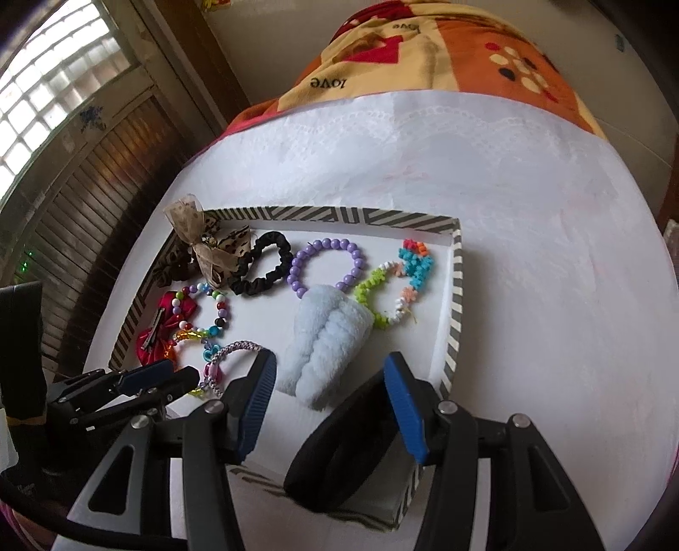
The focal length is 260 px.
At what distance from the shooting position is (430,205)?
234mm

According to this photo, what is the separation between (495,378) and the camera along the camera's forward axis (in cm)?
15.4

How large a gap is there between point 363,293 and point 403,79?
287 millimetres

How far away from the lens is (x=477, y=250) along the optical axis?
204 mm

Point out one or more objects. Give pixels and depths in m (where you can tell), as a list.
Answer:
- orange blanket [425,55]
- white cloth [509,191]: 0.205 m
- wide black band [331,458]
- flower-bead bracelet [395,288]
- fluffy light-blue scrunchie [327,339]: 0.161 m

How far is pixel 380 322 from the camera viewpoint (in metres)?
0.19

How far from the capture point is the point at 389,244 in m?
0.23

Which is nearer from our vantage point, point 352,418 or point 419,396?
point 419,396

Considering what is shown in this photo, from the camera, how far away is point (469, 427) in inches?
2.54

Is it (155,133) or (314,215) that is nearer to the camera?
(314,215)

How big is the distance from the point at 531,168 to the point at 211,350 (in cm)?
38.2

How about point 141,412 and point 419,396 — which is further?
point 141,412

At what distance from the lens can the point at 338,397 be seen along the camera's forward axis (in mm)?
180

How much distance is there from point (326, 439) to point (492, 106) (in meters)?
0.37

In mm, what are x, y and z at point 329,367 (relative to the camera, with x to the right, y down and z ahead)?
(1, 47, 154)

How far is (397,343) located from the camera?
0.19m

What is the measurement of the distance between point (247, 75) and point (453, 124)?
0.63 metres

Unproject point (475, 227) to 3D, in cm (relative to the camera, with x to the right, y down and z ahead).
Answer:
(14.0, -5.9, 21.4)
